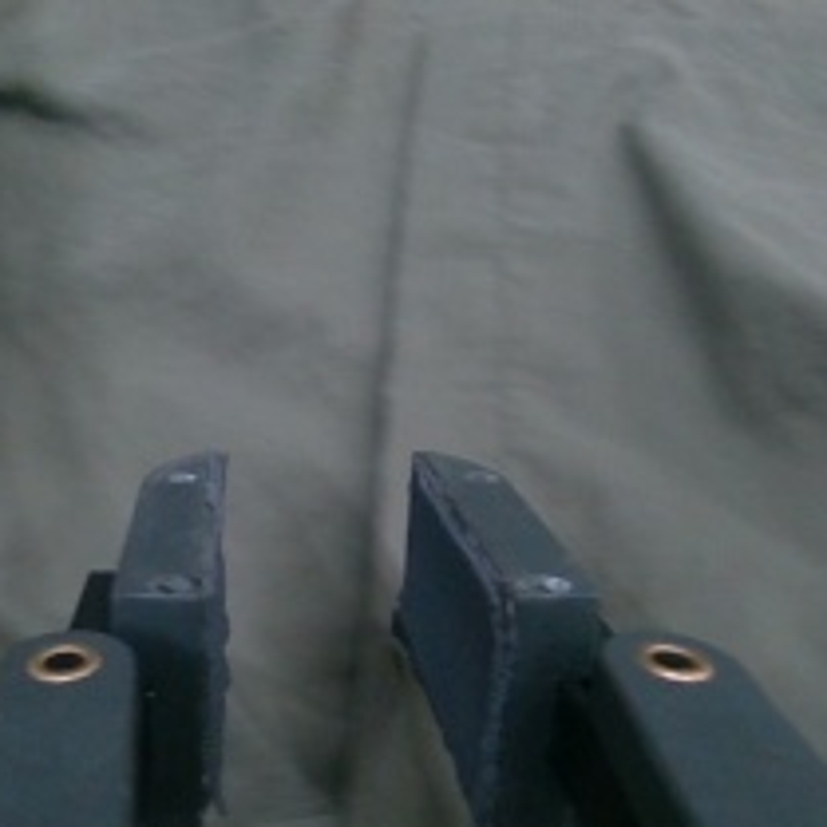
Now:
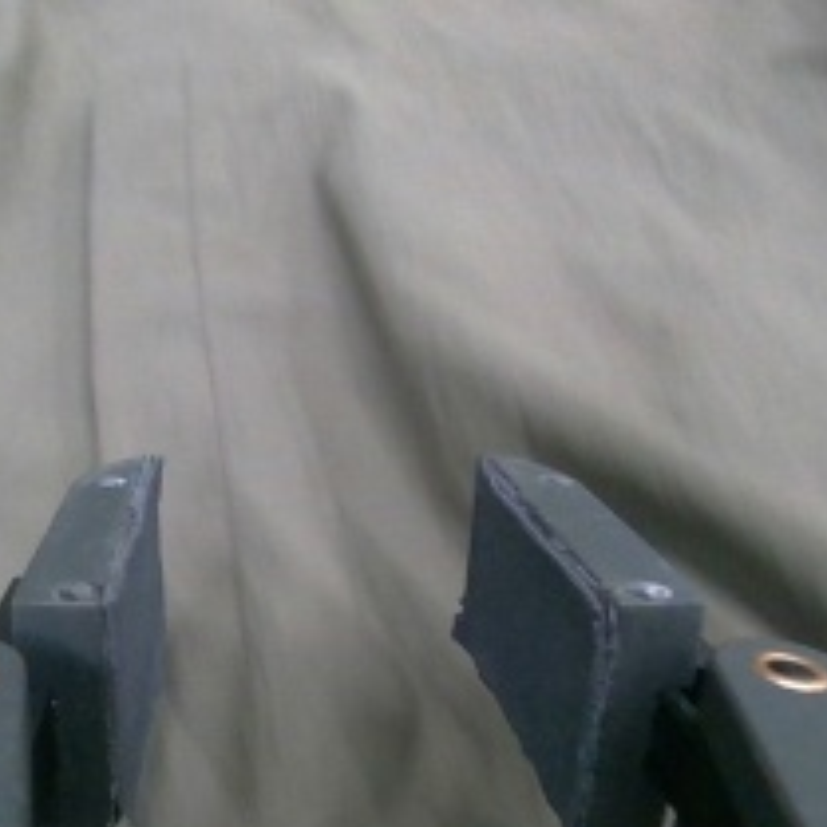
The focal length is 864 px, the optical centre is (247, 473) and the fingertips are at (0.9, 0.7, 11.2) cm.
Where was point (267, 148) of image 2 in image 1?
[584, 93]
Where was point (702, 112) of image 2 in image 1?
out of view
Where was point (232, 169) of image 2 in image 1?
[548, 111]
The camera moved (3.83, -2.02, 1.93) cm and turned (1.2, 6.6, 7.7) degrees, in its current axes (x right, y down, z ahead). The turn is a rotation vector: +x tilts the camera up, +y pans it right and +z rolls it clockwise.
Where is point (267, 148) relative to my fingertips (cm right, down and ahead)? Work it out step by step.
Same point in image 1: (584, 93)
Lens distortion: small
Without the rotation = (584, 93) rotated by (-1.2, -6.6, -7.7) degrees = (422, 93)
Disparity in x = 422 − 267 = 155 px
Pixels from centre = 422 − 247 = 175 px
Depth = (focal length × move right − pixels from centre × move ahead) / disparity = (864 × 3.83 − 175 × 1.93) / 155 = (3309.12 − 337.75) / 155 = 2971.37 / 155 = 19.2 cm
Right of the camera = (x − centre x) × depth / focal length = (267 − 247) × 19.2 / 864 = 0.4 cm
Down from the camera = (y − centre y) × depth / focal length = (148 − 473) × 19.2 / 864 = -7.2 cm
From the fingertips = (right, down, depth) − fingertips = (0.4, -7.2, 19.2) − (0.9, 0.7, 11.2) = (-0.5, -7.9, 8.0) cm
Between the fingers? no
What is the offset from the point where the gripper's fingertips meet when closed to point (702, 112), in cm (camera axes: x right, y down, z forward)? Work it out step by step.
Same point in image 1: out of view, so can't triangulate
Depth ≈ 18.0 cm
Right of the camera = (x − centre x) × depth / focal length = (702 − 247) × 18.0 / 864 = 9.5 cm
Down from the camera = (y − centre y) × depth / focal length = (112 − 473) × 18.0 / 864 = -7.5 cm
From the fingertips = (right, down, depth) − fingertips = (9.5, -7.5, 18.0) − (0.9, 0.7, 11.2) = (8.6, -8.2, 6.8) cm
Between the fingers? no
